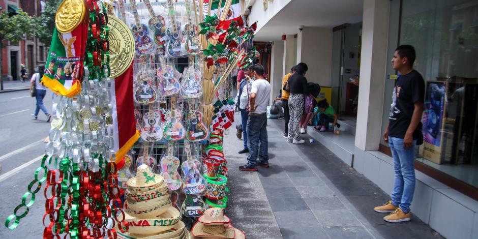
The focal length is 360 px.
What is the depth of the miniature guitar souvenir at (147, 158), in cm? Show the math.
Edges: (144, 142), (153, 170)
Actual span ≈ 33.4 cm
Apparent span = √((153 − 144)² + (170 − 142)²) = 29 px
Depth = focal length × actual span / apparent span = 360 × 33.4 / 29 = 414.6 cm
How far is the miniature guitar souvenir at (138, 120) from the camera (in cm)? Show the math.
Edges: (137, 109), (139, 132)
Actual span ≈ 24.7 cm
Apparent span = √((139 − 137)² + (132 − 109)²) = 23 px
Depth = focal length × actual span / apparent span = 360 × 24.7 / 23 = 386.6 cm
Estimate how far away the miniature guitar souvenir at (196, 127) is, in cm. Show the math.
Edges: (197, 110), (197, 141)
Actual span ≈ 35.2 cm
Apparent span = 141 − 110 = 31 px
Depth = focal length × actual span / apparent span = 360 × 35.2 / 31 = 408.8 cm
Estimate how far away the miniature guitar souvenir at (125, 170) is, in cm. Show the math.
Edges: (132, 157), (118, 184)
Actual span ≈ 32.7 cm
Apparent span = √((132 − 118)² + (184 − 157)²) = 30 px
Depth = focal length × actual span / apparent span = 360 × 32.7 / 30 = 392.4 cm
